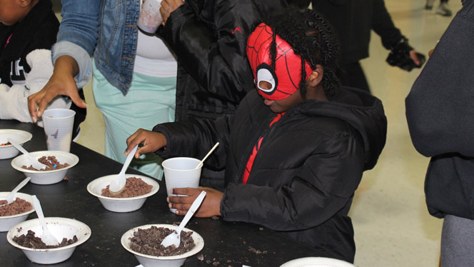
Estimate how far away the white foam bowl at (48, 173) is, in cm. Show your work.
Edge pixels: (10, 162), (78, 162)
Physical size parallel to the image plane ≈ 20.0 cm
Size in pixels = 78 − 10 = 68 px
Focal length ≈ 510 px
Depth = focal length × physical size / size in pixels = 510 × 20.0 / 68 = 150.0 cm
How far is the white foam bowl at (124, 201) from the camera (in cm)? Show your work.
Edge pixels: (86, 189), (159, 189)
Physical size parallel to the image plane ≈ 19.0 cm
Size in pixels = 159 − 86 = 73 px
Depth = focal length × physical size / size in pixels = 510 × 19.0 / 73 = 132.7 cm
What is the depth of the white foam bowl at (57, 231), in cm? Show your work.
Edge pixels: (6, 235), (91, 235)
Physical size parallel to the image plane ≈ 19.0 cm
Size in pixels = 91 − 6 = 85 px
Depth = focal length × physical size / size in pixels = 510 × 19.0 / 85 = 114.0 cm
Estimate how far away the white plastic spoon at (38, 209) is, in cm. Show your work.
Edge pixels: (31, 196), (55, 245)
Physical size parallel to the image plane ≈ 12.2 cm
Size in pixels = √((55 − 31)² + (245 − 196)²) = 55 px
Depth = focal length × physical size / size in pixels = 510 × 12.2 / 55 = 113.1 cm
